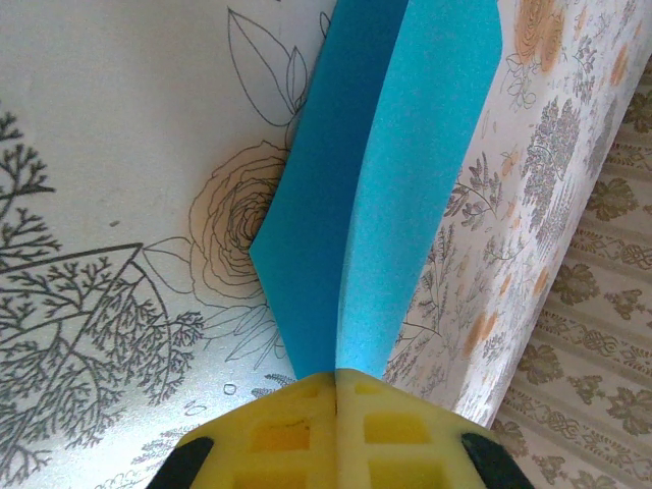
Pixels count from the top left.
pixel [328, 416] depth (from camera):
70 mm.
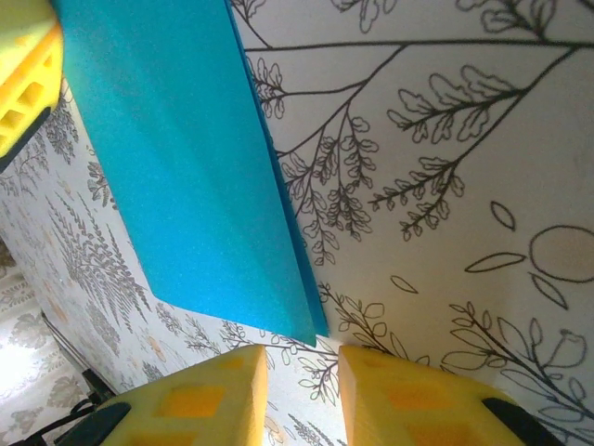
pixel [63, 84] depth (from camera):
139 mm.
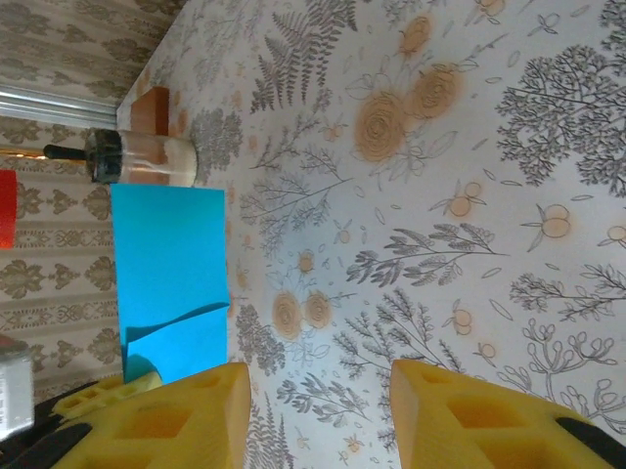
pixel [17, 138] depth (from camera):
684 mm.
